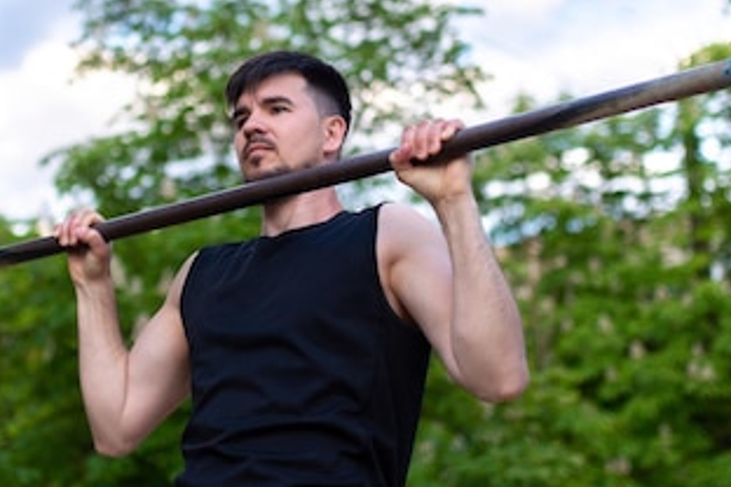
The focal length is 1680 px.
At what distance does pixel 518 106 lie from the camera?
16.2 metres

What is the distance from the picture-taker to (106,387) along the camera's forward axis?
3059 millimetres

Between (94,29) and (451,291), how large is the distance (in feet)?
40.9

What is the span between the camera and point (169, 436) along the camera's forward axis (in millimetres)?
11676

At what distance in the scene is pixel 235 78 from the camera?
2930 mm

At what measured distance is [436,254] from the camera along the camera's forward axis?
2632 millimetres

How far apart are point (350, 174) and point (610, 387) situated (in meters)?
13.4

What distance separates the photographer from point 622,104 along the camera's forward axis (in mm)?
2360

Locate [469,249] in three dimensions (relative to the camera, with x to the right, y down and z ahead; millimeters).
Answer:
(151, 8, 2446)

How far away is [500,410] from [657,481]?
2840 mm

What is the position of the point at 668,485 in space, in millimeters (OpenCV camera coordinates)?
(2773, 2218, 15638)

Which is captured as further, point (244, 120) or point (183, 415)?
point (183, 415)

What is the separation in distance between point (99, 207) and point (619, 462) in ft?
18.2

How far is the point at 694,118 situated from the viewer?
53.5 ft

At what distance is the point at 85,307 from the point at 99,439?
0.81 feet

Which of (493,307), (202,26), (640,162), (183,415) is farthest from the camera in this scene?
(640,162)

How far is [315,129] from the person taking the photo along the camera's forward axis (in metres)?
2.91

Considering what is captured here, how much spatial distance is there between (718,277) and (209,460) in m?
14.1

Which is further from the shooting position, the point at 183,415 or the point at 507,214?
the point at 507,214

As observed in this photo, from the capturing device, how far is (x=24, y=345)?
508 inches

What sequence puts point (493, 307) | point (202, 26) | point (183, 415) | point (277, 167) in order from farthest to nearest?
point (202, 26)
point (183, 415)
point (277, 167)
point (493, 307)

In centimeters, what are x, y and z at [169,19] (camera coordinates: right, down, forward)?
(-168, -192, 1435)

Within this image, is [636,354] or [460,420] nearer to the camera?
[460,420]
